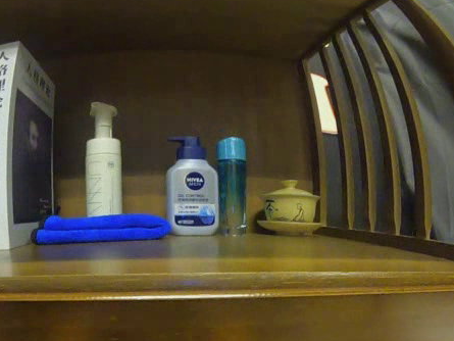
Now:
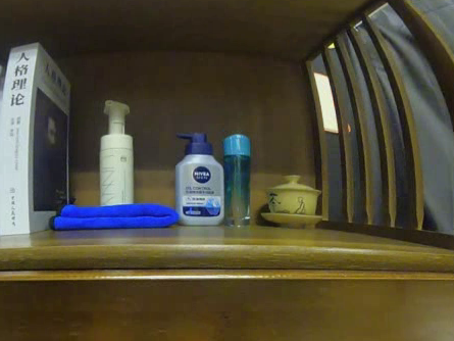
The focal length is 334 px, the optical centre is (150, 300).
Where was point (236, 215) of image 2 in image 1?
[231, 224]
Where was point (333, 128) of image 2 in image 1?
[331, 129]
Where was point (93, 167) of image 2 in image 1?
[79, 174]
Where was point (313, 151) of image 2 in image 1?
[311, 154]
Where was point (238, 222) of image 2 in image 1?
[233, 230]
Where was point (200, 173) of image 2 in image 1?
[193, 179]
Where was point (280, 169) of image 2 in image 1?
[276, 173]
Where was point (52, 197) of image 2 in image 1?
[35, 207]
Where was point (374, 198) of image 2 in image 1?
[377, 204]
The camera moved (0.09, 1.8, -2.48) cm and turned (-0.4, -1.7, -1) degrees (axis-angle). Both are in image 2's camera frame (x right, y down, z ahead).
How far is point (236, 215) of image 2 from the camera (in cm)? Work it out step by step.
Same point in image 1: (231, 224)
Lens distortion: too large to triangulate
Depth ≈ 40.9 cm
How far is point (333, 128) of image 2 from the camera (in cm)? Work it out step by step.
Same point in image 1: (331, 129)
Lens distortion: too large to triangulate
Depth ≈ 39.3 cm
